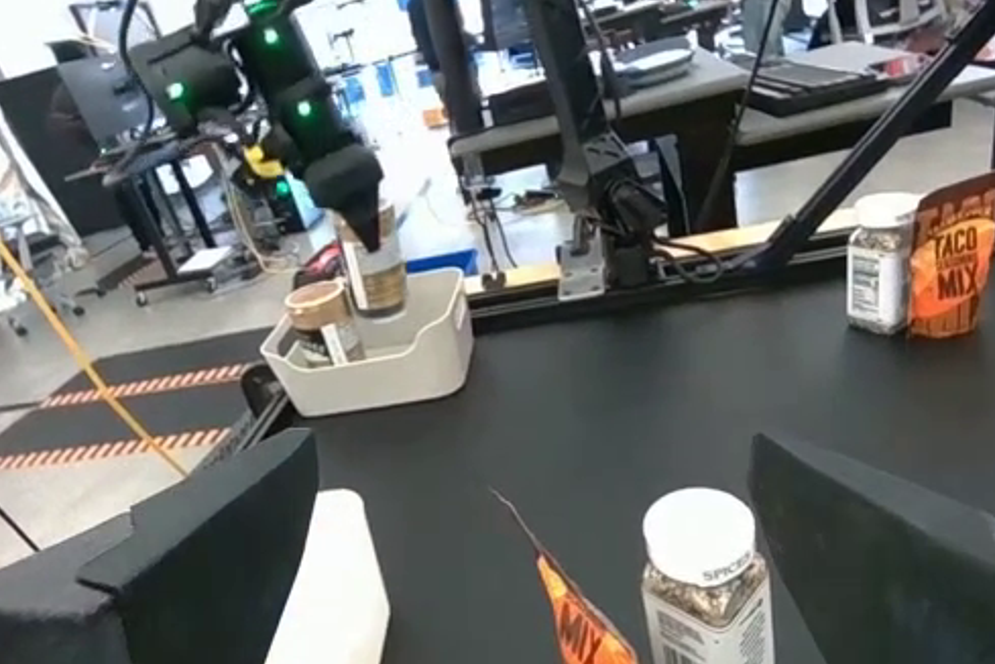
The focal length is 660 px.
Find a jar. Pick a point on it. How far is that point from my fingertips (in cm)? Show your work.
Where the fingertips would meet: at (538, 468), depth ≈ 11.0 cm
Jar: at (705, 571), depth ≈ 25.8 cm
Ahead = object depth − fingertip depth = 25.8 − 11.0 = 14.8 cm
Right of the fingertips ≈ 7.9 cm
Down from the fingertips ≈ 6.7 cm
Total distance = √(ahead² + right² + down²) = √(14.8² + 7.9² + 6.7²) = 18.1 cm
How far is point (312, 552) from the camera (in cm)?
38.3
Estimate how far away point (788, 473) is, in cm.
9.7
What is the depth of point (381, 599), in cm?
39.9
